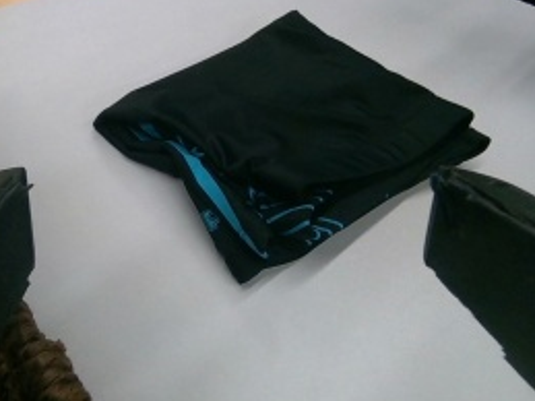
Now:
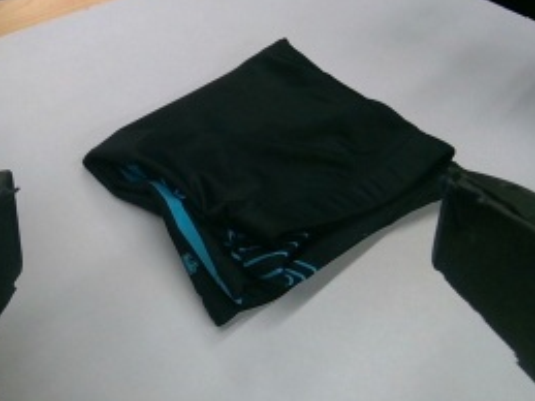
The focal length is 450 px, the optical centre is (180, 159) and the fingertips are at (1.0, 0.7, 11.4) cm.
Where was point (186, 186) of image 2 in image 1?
[204, 144]
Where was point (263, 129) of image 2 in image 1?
[279, 93]
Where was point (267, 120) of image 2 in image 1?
[283, 85]
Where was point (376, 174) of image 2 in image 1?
[396, 137]
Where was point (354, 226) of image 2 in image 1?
[377, 186]
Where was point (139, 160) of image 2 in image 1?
[155, 117]
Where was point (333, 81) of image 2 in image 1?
[348, 49]
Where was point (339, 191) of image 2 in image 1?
[361, 151]
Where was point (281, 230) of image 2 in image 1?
[308, 182]
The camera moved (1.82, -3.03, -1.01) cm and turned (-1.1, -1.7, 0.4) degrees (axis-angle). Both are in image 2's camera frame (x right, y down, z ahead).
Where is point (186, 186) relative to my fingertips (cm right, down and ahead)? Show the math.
Match in image 1: (204, 144)
Lens distortion: small
Corrected for the turn = (204, 144) rotated by (1.1, 1.7, -0.4) degrees = (217, 135)
Shift in y = 135 − 186 = -51 px
Pixels from centre = 135 − 159 = -24 px
Depth = (focal length × move down − pixels from centre × move ahead) / shift = (450 × (-3.03) − (-24) × (-1.01)) / (-51) = (-1363.5 − 24.24) / (-51) = -1387.74 / (-51) = 27.2 cm
Right of the camera = (x − centre x) × depth / focal length = (186 − 180) × 27.2 / 450 = 0.4 cm
Down from the camera = (y − centre y) × depth / focal length = (186 − 159) × 27.2 / 450 = 1.6 cm
From the fingertips = (right, down, depth) − fingertips = (0.4, 1.6, 27.2) − (1.0, 0.7, 11.4) = (-0.6, 0.9, 15.8) cm
Between the fingers? no
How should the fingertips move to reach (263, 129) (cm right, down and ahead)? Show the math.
Match in image 1: (279, 93)
Lens distortion: small
Corrected for the turn = (279, 93) rotated by (1.1, 1.7, -0.4) degrees = (293, 83)
Shift in y = 83 − 129 = -46 px
Pixels from centre = 83 − 159 = -76 px
Depth = (focal length × move down − pixels from centre × move ahead) / shift = (450 × (-3.03) − (-76) × (-1.01)) / (-46) = (-1363.5 − 76.76) / (-46) = -1440.26 / (-46) = 31.3 cm
Right of the camera = (x − centre x) × depth / focal length = (263 − 180) × 31.3 / 450 = 5.8 cm
Down from the camera = (y − centre y) × depth / focal length = (129 − 159) × 31.3 / 450 = -2.1 cm
From the fingertips = (right, down, depth) − fingertips = (5.8, -2.1, 31.3) − (1.0, 0.7, 11.4) = (4.8, -2.8, 19.9) cm
Between the fingers? no
